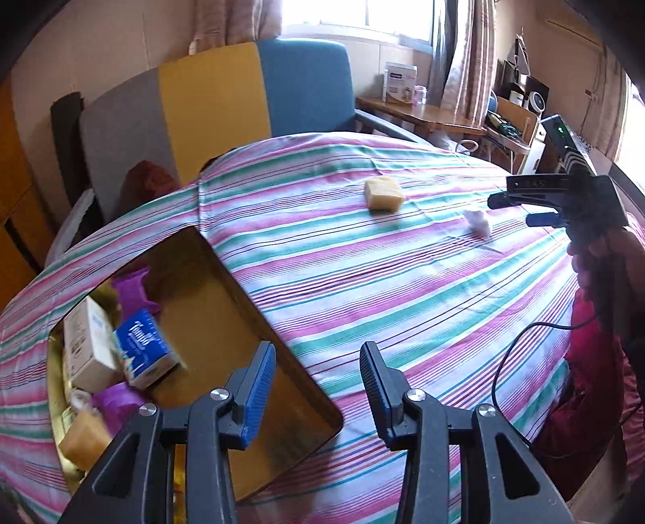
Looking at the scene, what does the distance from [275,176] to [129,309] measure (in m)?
0.340

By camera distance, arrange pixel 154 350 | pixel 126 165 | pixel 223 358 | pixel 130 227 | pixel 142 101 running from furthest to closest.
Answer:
1. pixel 126 165
2. pixel 142 101
3. pixel 130 227
4. pixel 223 358
5. pixel 154 350

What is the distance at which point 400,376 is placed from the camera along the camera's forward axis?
0.287ft

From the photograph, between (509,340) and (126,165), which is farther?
(126,165)

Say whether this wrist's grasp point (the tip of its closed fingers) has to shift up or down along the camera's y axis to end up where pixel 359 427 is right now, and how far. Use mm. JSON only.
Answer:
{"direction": "down", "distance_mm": 90}

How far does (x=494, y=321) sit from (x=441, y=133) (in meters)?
1.101

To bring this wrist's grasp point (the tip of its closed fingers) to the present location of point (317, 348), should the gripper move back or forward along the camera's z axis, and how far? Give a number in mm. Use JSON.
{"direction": "forward", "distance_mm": 104}

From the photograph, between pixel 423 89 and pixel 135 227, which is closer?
pixel 135 227

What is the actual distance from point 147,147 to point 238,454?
985 mm

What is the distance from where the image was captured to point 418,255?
0.324m

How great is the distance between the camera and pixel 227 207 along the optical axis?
0.393 metres

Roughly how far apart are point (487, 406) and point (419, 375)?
161 millimetres

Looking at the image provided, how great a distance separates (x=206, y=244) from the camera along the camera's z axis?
0.867 ft

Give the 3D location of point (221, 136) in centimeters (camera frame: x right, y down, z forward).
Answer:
(-35.3, -53.6, 75.8)

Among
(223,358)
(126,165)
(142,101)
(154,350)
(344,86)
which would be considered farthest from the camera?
(344,86)

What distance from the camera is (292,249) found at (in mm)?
325

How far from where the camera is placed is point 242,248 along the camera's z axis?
1.066 feet

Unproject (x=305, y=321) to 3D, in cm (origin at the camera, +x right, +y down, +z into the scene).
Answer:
(-1.2, 4.2, 25.4)

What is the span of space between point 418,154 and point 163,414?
679 mm

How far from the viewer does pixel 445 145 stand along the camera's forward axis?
0.938 m

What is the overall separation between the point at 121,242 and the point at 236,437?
46.1 cm

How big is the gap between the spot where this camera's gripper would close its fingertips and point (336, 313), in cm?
13.3

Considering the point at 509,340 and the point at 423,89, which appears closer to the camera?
the point at 509,340

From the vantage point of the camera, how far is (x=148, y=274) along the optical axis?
10.65 inches

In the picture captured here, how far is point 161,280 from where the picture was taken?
0.945 feet

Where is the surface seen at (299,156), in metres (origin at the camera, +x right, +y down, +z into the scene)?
(-0.034, -0.245, 0.443)

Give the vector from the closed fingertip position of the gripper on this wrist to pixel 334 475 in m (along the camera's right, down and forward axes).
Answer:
(0.014, 0.122, 0.026)
